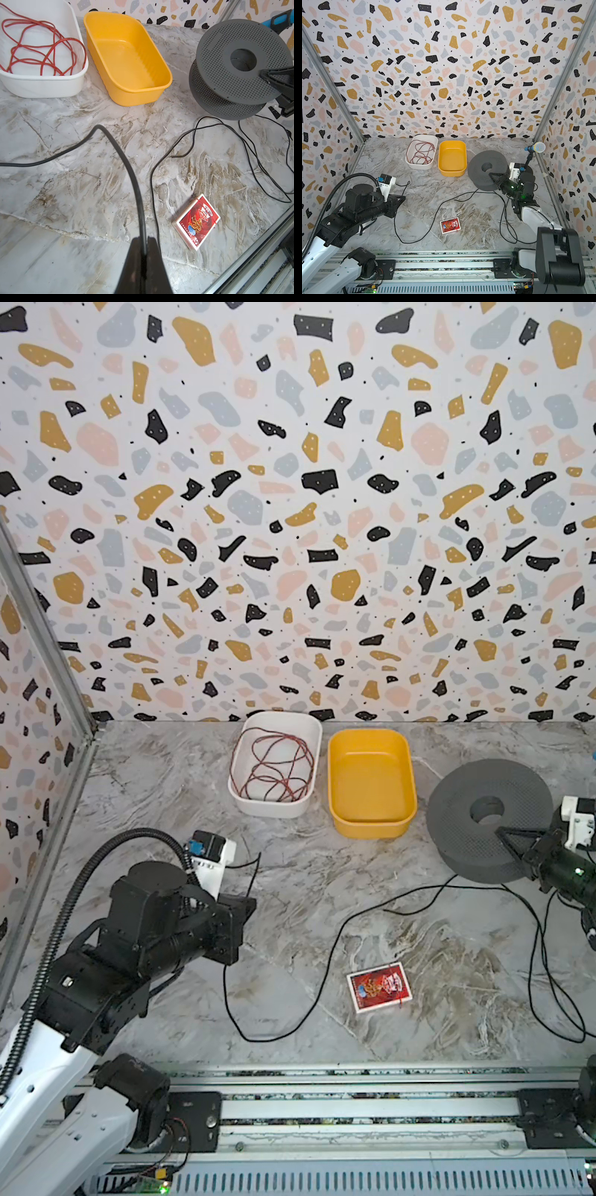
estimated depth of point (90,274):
24.2 cm
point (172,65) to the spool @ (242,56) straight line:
21.2 cm
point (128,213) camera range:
29.8 cm
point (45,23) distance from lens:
42.4 cm
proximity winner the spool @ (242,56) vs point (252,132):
The spool @ (242,56)
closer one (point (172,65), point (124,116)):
Point (124,116)
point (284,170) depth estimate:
51.3 cm
